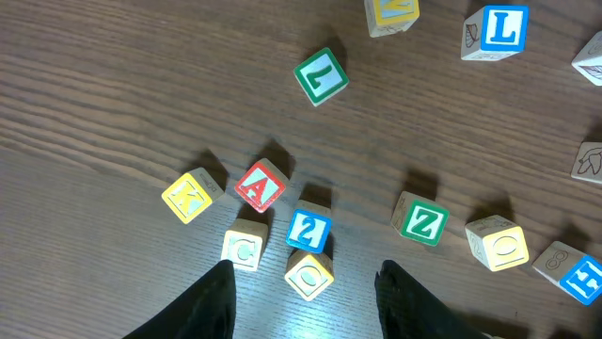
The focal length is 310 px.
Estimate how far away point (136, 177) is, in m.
0.265
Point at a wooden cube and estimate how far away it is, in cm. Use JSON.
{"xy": [195, 191], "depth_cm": 23.3}
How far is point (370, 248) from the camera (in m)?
0.265
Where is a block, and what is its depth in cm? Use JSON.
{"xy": [494, 37], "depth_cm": 20.9}
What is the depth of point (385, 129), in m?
0.250
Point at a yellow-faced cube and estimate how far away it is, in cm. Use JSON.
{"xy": [245, 236], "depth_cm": 23.6}
